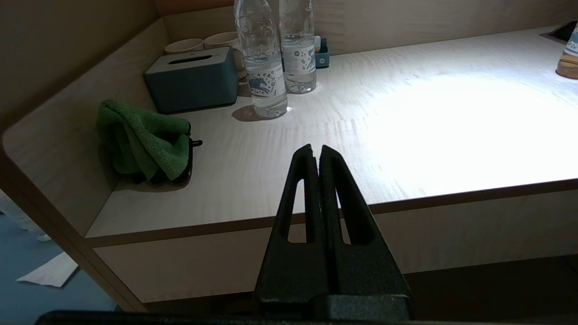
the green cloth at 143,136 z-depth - 39.3 cm
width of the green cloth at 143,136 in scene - 12.8 cm
